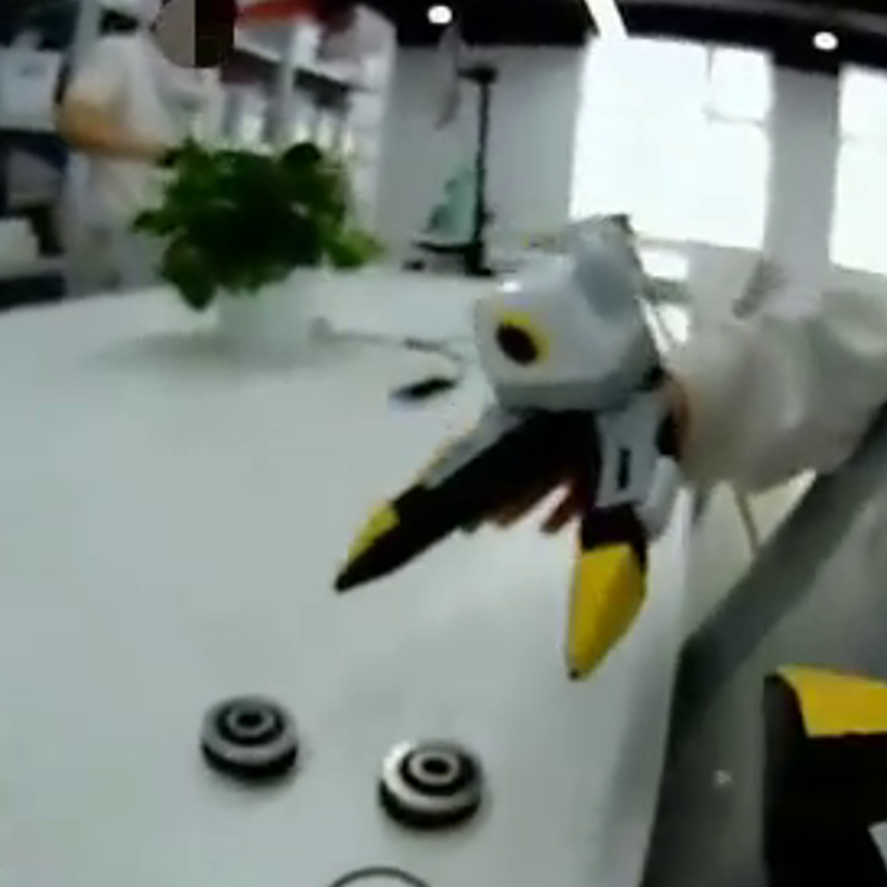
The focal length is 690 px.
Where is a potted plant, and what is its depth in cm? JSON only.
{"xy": [251, 222], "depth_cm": 90.2}
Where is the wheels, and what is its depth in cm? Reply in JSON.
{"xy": [251, 735], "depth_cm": 25.8}
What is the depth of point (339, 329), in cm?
117.5
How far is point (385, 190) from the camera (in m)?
5.350
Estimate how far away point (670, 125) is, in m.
4.688
